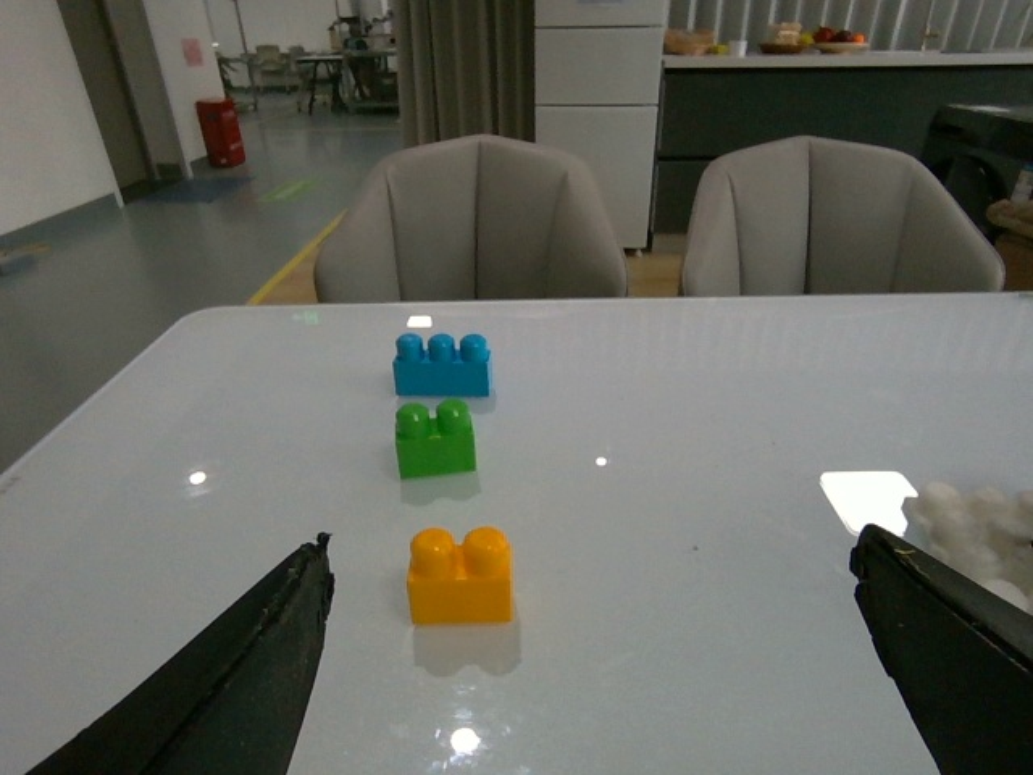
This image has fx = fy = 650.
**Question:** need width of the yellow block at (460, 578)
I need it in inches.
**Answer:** 2.5 in, roughly.

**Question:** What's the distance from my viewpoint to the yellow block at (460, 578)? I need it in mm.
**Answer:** That's 382 mm.

